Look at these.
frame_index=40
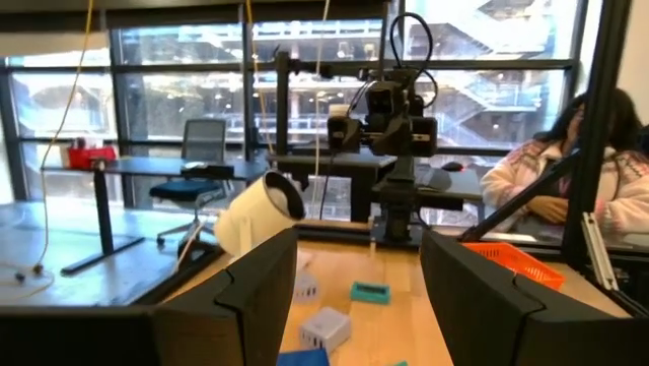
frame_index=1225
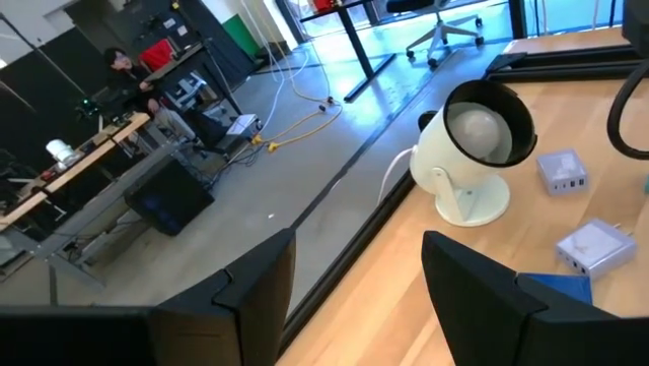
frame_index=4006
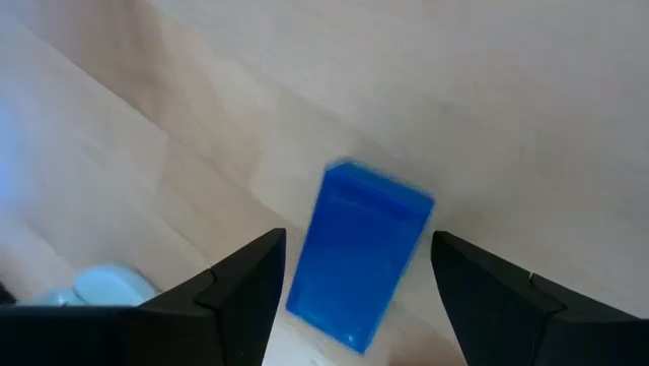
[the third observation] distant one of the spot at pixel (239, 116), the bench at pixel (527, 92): the spot at pixel (239, 116)
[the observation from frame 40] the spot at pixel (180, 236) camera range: 3.11 m
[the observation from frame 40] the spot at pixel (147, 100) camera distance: 3.63 m
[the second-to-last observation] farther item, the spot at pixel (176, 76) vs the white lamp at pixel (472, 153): the spot at pixel (176, 76)
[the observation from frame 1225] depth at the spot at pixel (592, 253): 0.34 m
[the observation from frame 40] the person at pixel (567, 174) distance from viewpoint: 0.71 m
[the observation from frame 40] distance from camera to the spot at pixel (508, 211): 0.69 m
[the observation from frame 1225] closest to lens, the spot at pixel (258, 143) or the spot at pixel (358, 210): the spot at pixel (358, 210)
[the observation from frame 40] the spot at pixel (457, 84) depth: 3.23 m
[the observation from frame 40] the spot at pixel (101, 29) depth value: 3.50 m
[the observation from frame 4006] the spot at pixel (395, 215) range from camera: 0.10 m
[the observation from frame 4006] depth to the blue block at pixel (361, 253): 0.10 m
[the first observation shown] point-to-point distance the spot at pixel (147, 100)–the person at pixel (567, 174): 3.97 m
